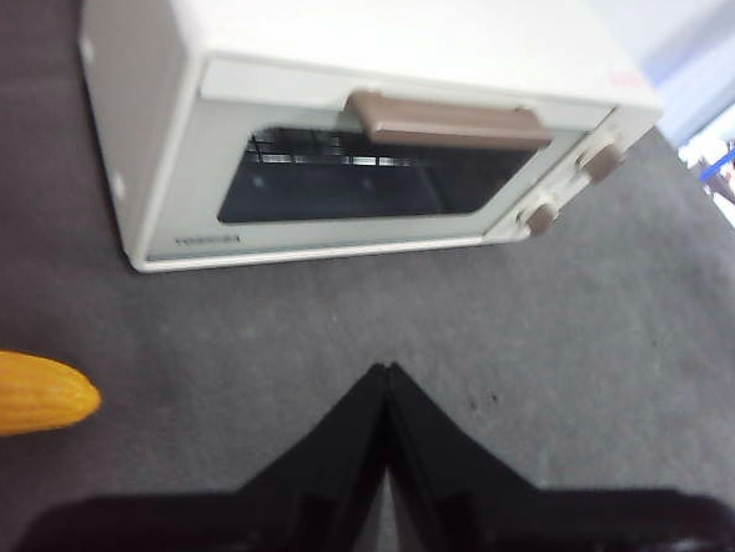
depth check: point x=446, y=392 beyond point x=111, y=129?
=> Yes.
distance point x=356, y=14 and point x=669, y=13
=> 100.6 centimeters.
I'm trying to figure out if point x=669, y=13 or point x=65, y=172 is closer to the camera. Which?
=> Point x=65, y=172.
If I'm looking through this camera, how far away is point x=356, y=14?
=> 30.1 centimeters.
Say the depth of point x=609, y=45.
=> 43.9 centimeters.
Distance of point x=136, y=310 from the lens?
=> 37.6 centimeters.
